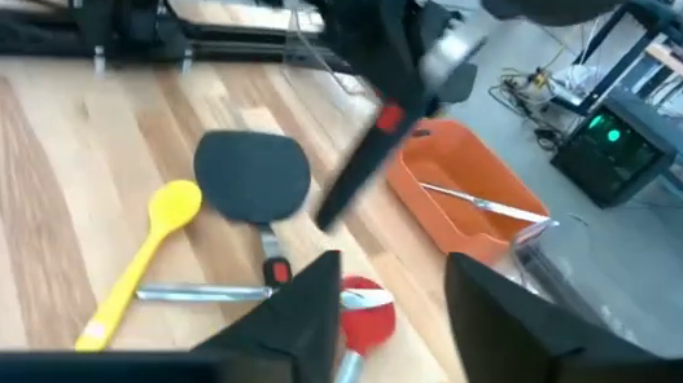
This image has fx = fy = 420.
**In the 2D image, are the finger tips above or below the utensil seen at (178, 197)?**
below

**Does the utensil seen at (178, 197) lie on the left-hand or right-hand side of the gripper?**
left

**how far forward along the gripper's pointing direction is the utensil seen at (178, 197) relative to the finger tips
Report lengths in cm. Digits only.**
29.6

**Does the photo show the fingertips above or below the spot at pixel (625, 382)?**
above

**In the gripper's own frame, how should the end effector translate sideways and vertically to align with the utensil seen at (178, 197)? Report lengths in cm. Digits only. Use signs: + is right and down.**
-18.7, 9.1

